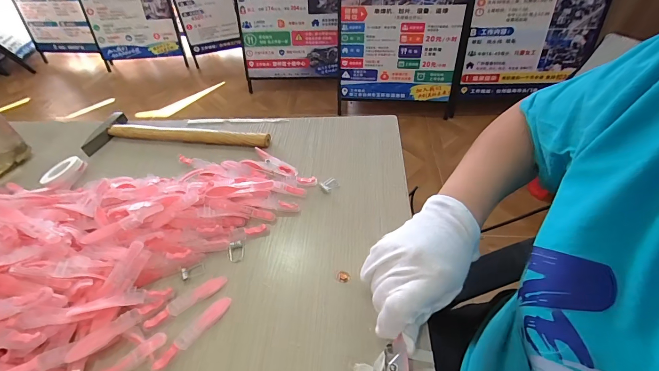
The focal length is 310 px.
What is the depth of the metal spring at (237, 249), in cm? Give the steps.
Edge pixels: (236, 240), (236, 262)
Real size ~ 2.3 cm
Apparent size = 262 - 240 = 22 px
Depth = focal length * real size / apparent size = 310 * 2.3 / 22 = 32.4 cm
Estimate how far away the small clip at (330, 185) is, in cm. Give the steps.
Edge pixels: (321, 189), (337, 181)
Real size ~ 2.1 cm
Apparent size = sqrt((337 - 321)**2 + (189 - 181)**2) = 18 px
Depth = focal length * real size / apparent size = 310 * 2.1 / 18 = 36.2 cm
